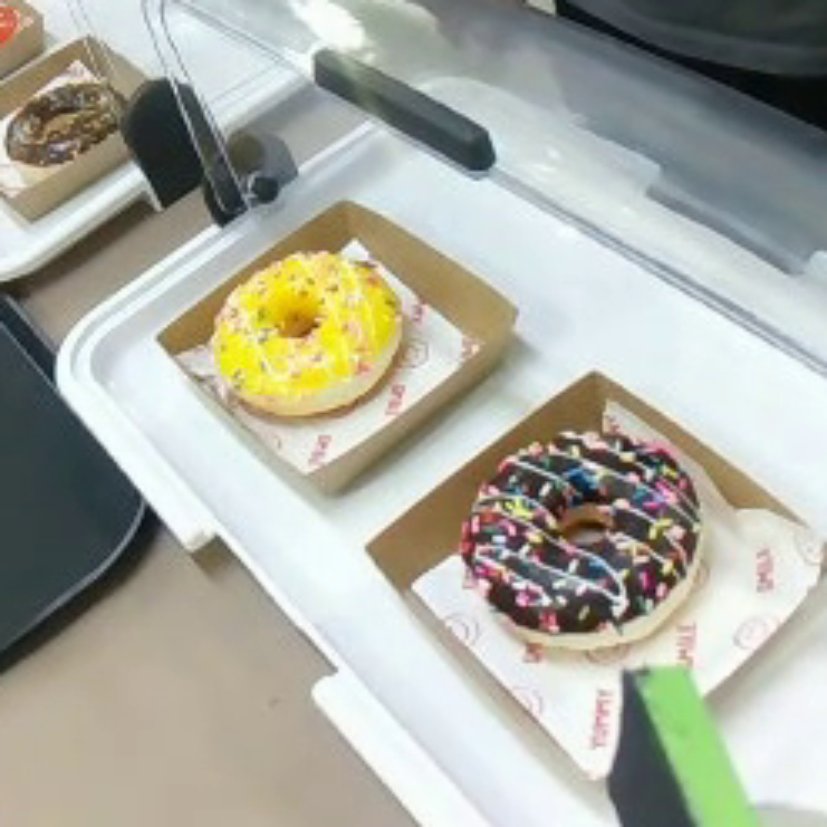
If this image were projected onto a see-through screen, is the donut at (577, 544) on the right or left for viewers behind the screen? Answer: left
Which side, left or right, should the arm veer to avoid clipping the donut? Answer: left
